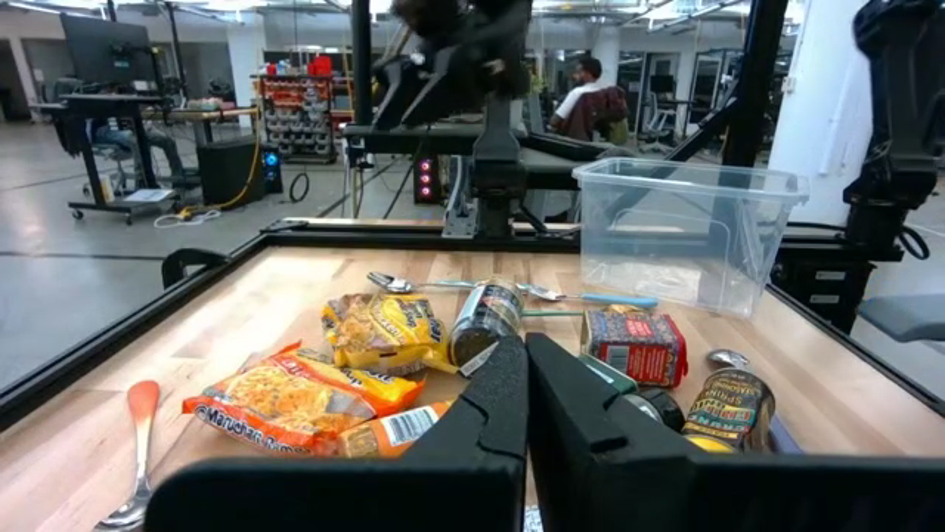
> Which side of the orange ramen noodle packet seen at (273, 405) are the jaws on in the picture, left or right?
Right.
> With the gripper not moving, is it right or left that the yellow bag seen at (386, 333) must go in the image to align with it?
Right.
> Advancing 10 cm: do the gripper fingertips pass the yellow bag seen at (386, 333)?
No.
